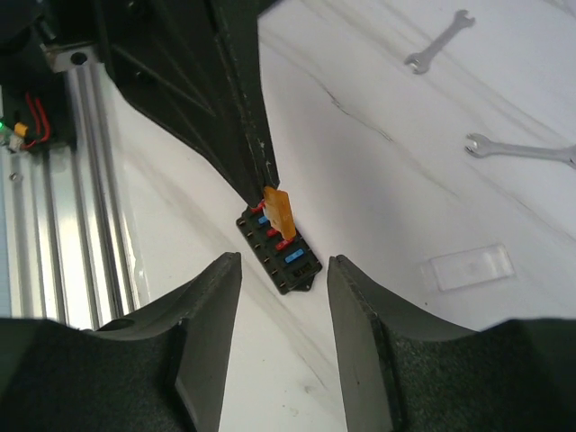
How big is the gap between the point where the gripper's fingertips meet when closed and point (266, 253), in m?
0.21

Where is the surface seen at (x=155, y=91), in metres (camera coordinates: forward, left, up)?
(0.147, 0.057, 0.053)

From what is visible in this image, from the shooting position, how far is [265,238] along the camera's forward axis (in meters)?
0.36

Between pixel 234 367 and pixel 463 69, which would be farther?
pixel 463 69

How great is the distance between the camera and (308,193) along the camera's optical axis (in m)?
0.41

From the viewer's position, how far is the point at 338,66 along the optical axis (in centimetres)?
47.6

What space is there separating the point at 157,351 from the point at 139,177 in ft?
1.25

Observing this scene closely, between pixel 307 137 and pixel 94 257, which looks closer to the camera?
pixel 94 257

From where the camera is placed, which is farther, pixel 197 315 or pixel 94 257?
pixel 94 257

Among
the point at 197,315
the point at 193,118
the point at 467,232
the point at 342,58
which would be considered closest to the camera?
the point at 197,315

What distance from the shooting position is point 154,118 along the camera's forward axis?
0.495 feet

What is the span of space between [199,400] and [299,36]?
1.661ft

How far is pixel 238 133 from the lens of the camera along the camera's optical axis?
0.427 feet

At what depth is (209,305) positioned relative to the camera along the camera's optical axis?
8.9cm

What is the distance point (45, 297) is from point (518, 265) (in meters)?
0.50

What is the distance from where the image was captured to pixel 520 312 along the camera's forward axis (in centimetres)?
37.7

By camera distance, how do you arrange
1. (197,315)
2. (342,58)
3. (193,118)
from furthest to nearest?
1. (342,58)
2. (193,118)
3. (197,315)

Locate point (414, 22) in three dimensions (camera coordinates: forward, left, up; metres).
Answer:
(0.516, -0.182, 0.288)

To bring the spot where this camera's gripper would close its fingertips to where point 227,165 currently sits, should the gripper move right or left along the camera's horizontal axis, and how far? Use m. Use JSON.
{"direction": "left", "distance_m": 0.020}

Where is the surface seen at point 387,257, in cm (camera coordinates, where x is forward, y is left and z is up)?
(38.6, -10.6, -4.3)

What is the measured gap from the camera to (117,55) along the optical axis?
5.35 inches

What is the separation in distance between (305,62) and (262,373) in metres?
0.39

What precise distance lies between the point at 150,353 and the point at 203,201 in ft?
1.16

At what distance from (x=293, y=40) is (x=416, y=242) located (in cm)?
31.8

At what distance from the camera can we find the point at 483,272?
38.9cm

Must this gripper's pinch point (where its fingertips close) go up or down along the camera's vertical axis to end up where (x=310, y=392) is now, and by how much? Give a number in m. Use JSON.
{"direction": "down", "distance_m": 0.148}

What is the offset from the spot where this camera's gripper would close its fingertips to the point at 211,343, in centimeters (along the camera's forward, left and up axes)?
(-5.7, 1.5, -1.5)
